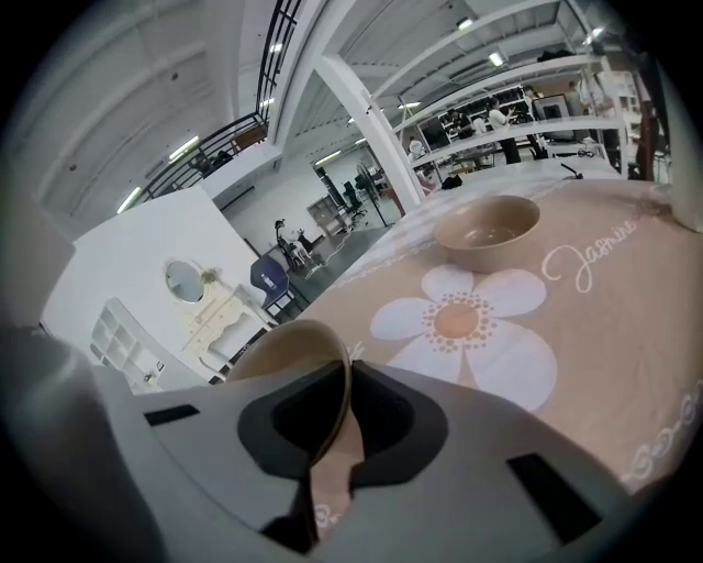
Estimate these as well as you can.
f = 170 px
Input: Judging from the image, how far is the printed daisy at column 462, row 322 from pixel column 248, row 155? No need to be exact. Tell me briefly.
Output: Best guess: 14 feet.
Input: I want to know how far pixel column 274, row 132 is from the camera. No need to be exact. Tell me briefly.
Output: 8 feet or so.
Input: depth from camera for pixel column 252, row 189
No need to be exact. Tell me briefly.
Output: Looks like 12 feet.
